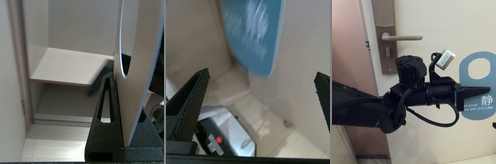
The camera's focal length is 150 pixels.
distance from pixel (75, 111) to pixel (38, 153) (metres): 0.41
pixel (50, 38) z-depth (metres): 1.23
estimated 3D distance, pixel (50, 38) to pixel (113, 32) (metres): 0.51
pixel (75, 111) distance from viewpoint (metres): 1.24
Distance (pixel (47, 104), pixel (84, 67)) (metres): 0.42
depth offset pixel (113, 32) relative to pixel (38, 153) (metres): 0.23
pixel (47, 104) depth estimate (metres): 1.22
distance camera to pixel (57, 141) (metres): 1.06
